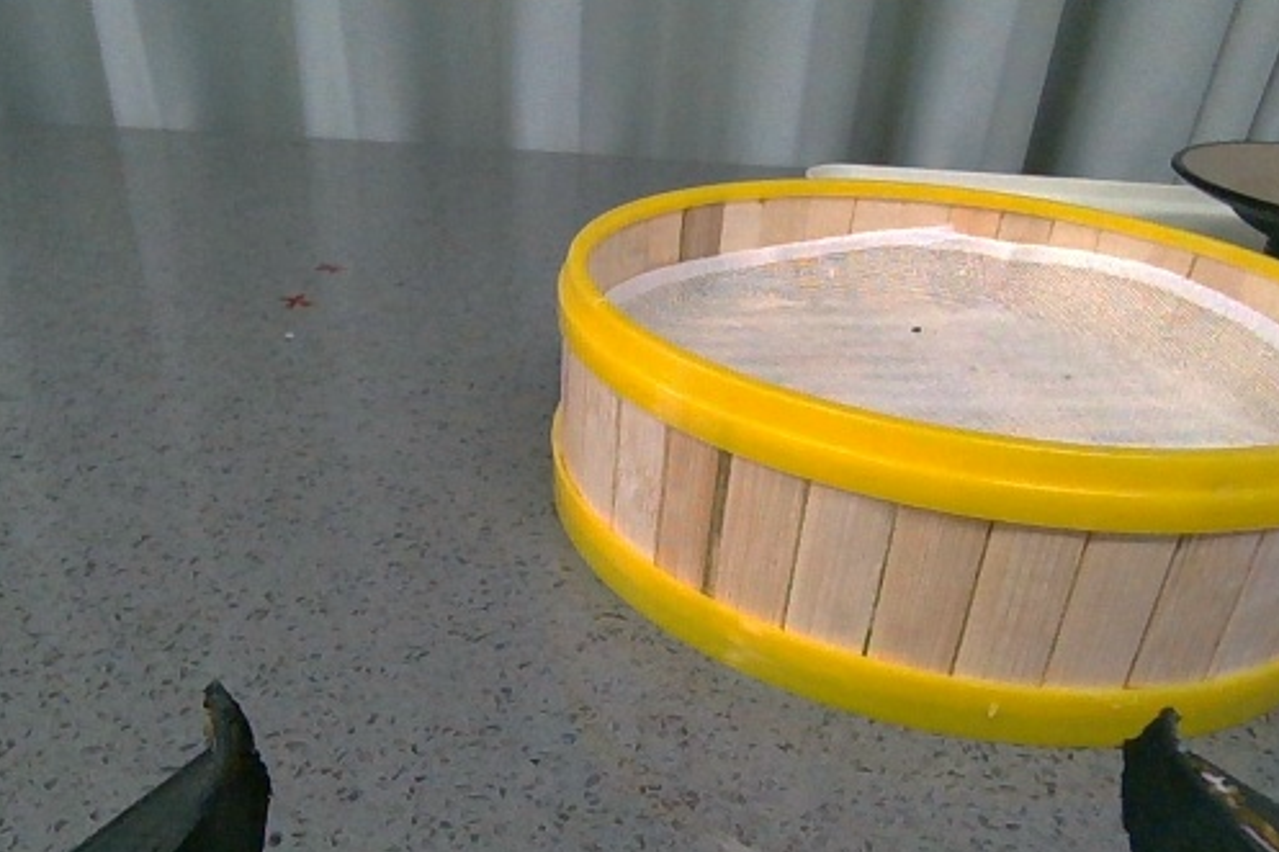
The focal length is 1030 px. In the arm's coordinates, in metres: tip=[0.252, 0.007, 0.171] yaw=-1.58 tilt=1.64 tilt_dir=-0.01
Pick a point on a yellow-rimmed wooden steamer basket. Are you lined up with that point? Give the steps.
Yellow-rimmed wooden steamer basket: pixel (922, 575)
Going straight down, the gripper lands: below the picture
Gap right in the picture ≈ 0.056 m
Gap up in the picture ≈ 0.097 m
Picture right, in the arm's axes = (cos(yaw), sin(yaw)) = (cos(-1.58), sin(-1.58)) = (-0.009, -1.000)
Picture up, in the arm's axes = (-sin(yaw), cos(yaw)) = (1.000, -0.009)
Move = gap right × picture right + gap up × picture up = 0.056 × (-0.009, -1.000) + 0.097 × (1.000, -0.009) = (0.096, -0.057) m
Goal = tip + move = (0.252, 0.007) + (0.096, -0.057) = (0.348, -0.050) m
Distance to move = √(0.096² + (-0.057)²) = 0.112 m
Lined up (within 0.02 m)? 0.112 ≥ 0.02, so no
